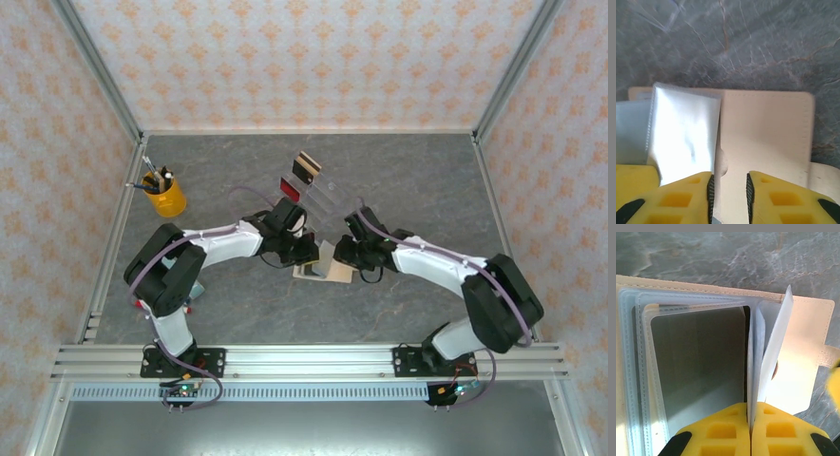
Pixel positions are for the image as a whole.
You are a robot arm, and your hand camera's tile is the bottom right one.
Prompt: How much does the wrist need to advance for the fingertips to be even with the pocketed dark grey card located at (699, 358) (metres)?
Response: 0.019 m.

Prompt: quick check: the pocketed dark grey card located at (699, 358) left or right of the tool tip
Response: Left.

Prompt: Along the tool's up/down axis, how far is the pocketed dark grey card located at (699, 358) from the gripper's pointing line (metres)?
Response: 0.021 m up.

